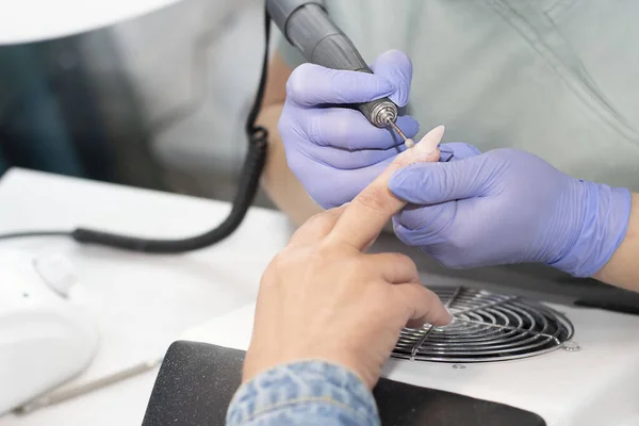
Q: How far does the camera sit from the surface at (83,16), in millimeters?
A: 587
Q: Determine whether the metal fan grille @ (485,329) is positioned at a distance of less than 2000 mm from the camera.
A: Yes.
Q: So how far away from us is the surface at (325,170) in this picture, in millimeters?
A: 674
